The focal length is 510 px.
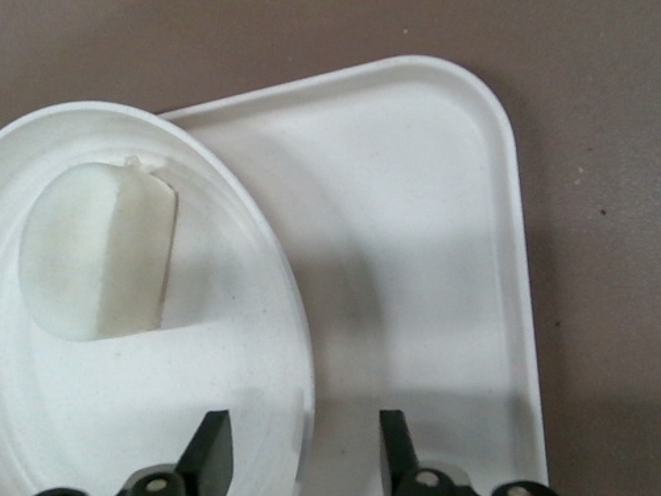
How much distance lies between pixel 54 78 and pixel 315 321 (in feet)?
0.547

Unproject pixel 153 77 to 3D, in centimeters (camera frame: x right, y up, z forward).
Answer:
(-7.4, 7.1, 21.3)

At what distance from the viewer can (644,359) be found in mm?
148

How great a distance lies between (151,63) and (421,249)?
13.8 centimetres

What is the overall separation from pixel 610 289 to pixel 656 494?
6.1 centimetres

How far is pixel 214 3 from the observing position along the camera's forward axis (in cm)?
20.1

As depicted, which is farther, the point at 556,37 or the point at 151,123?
the point at 151,123

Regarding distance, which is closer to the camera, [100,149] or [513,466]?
[513,466]

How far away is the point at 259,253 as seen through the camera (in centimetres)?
19.1

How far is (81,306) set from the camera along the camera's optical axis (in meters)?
0.171

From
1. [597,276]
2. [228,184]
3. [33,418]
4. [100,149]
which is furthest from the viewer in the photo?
[33,418]

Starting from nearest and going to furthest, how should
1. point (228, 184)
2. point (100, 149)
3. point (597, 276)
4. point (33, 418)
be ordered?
point (597, 276), point (228, 184), point (100, 149), point (33, 418)

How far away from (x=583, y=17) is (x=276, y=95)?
0.333 feet

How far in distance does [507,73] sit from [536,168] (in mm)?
32

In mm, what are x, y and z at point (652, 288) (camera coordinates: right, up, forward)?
(94, -12, 147)

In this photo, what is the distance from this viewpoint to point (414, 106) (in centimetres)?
16.8

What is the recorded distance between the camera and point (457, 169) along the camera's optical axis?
16.4 cm

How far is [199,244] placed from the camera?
0.202m

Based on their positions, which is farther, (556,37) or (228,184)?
(228,184)

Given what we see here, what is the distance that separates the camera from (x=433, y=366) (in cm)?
16.8

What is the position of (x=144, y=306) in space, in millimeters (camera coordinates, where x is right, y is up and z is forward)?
(-71, -22, 195)

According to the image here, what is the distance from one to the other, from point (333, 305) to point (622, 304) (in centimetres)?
9.1

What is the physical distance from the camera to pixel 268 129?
19.0 centimetres
